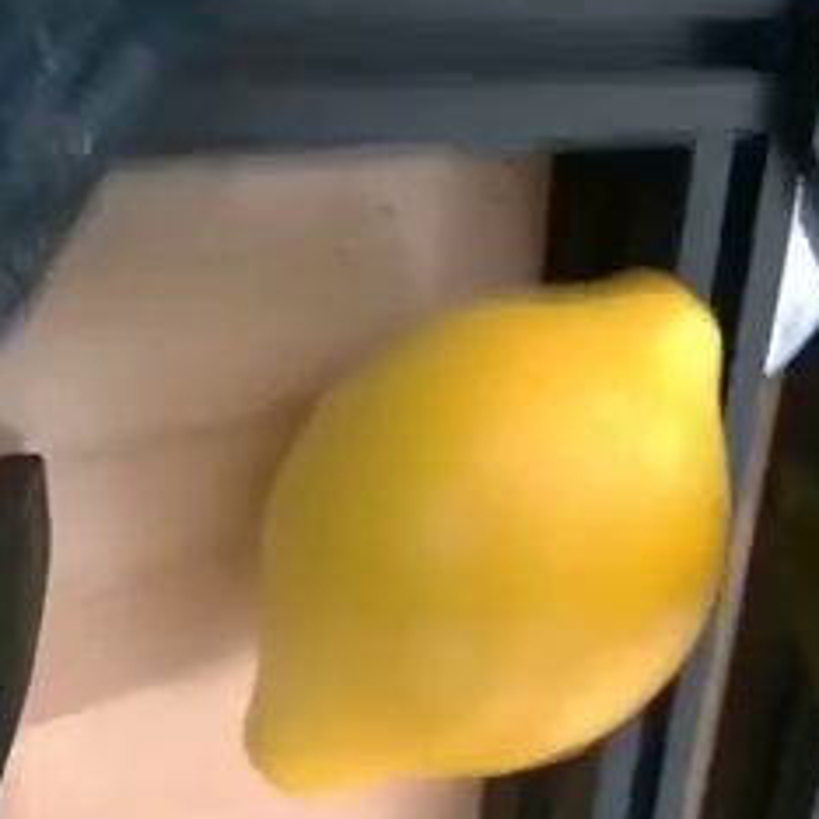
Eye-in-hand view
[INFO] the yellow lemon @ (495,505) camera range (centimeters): 11
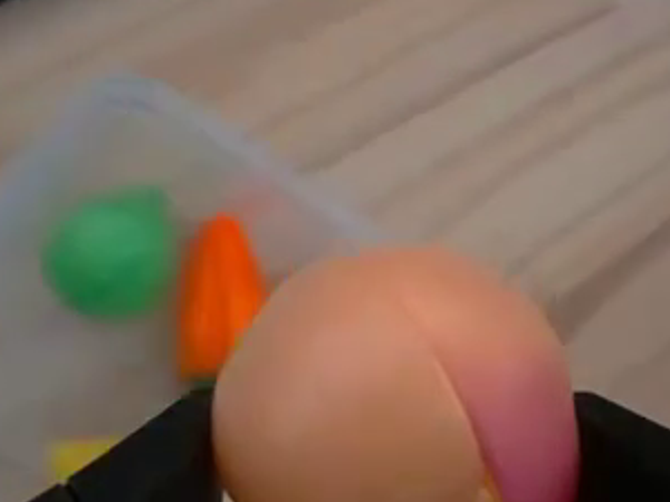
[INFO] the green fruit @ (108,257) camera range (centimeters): 26
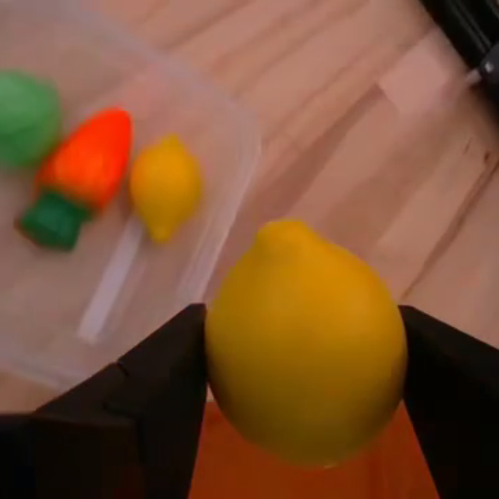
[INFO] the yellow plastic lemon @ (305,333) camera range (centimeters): 9
